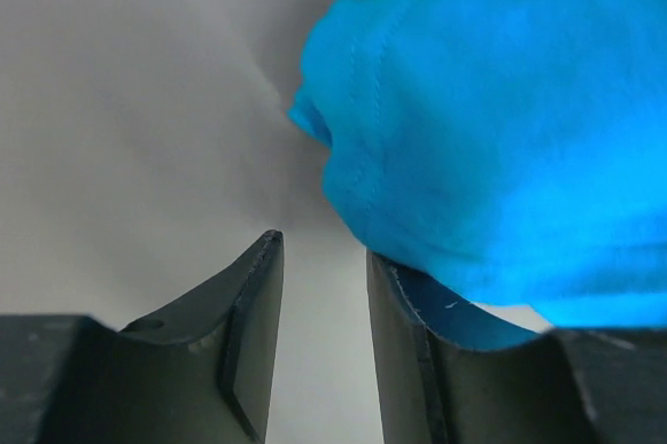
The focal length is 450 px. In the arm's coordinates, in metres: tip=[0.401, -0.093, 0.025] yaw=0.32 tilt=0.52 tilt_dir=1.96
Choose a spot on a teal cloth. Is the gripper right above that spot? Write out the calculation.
Teal cloth: at (491, 100)
Where the gripper would land: (324, 231)
Gap right in the image ≈ 0.036 m
Gap up in the image ≈ 0.054 m
Image right, in the arm's axes = (cos(yaw), sin(yaw)) = (cos(0.32), sin(0.32)) = (0.949, 0.315)
Image up, in the arm's axes = (-sin(yaw), cos(yaw)) = (-0.315, 0.949)
Move = gap right × image right + gap up × image up = 0.036 × (0.949, 0.315) + 0.054 × (-0.315, 0.949) = (0.017, 0.063) m
New position = tip + move = (0.401, -0.093) + (0.017, 0.063) = (0.418, -0.030) m
Distance to move = √(0.017² + 0.063²) = 0.065 m
Lined up (within 0.02 m)? 0.065 ≥ 0.02, so no
